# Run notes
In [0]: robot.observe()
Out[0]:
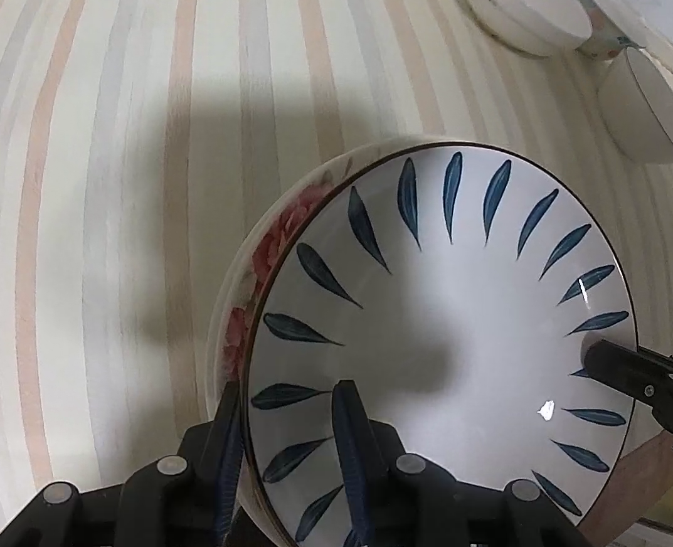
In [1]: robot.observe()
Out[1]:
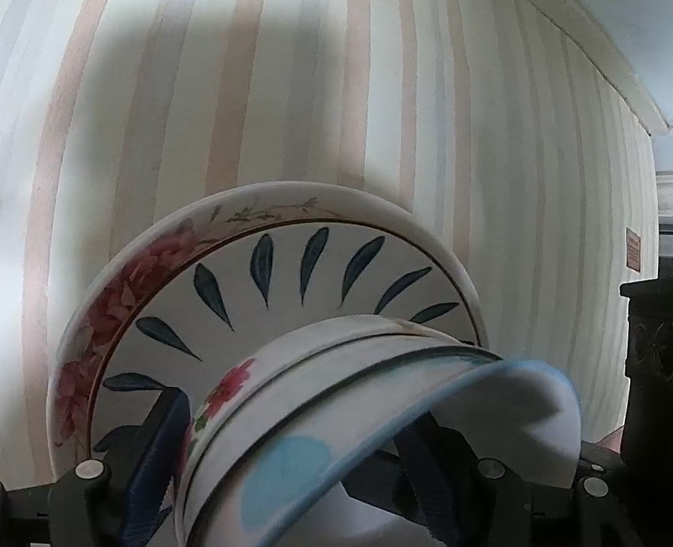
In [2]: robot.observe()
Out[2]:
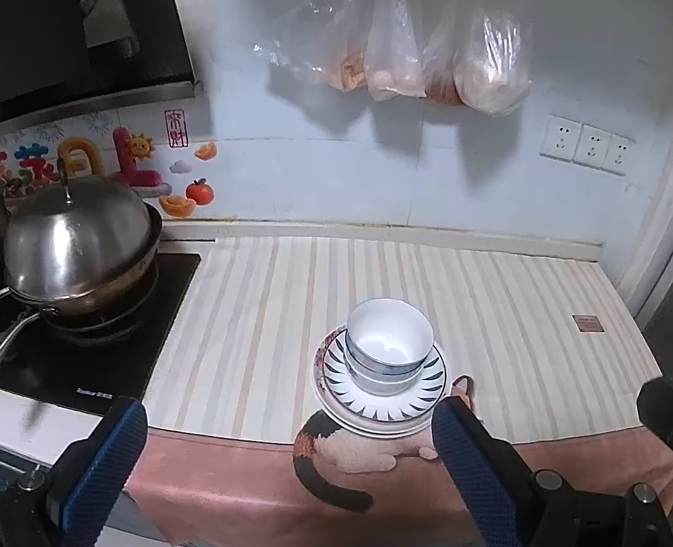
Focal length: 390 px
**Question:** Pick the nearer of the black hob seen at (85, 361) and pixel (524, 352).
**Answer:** The black hob seen at (85, 361).

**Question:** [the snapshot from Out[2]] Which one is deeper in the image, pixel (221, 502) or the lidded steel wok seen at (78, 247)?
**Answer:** The lidded steel wok seen at (78, 247).

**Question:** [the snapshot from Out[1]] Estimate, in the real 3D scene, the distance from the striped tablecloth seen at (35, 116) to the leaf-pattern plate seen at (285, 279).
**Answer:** About 13.2 centimetres.

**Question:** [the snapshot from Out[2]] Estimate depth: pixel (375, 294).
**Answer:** About 71.0 centimetres.

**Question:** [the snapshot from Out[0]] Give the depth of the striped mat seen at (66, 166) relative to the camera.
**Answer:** About 15.4 centimetres.

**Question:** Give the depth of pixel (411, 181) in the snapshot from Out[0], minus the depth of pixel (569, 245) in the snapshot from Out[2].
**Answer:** -68.6 centimetres.

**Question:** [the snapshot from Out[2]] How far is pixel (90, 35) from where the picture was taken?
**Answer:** About 44.5 centimetres.

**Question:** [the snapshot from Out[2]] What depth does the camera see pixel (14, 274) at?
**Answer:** About 43.4 centimetres.

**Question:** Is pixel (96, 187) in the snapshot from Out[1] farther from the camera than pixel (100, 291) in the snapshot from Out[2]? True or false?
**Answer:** False.

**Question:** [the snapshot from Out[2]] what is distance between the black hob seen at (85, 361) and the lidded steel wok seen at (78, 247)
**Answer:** About 20.2 centimetres.

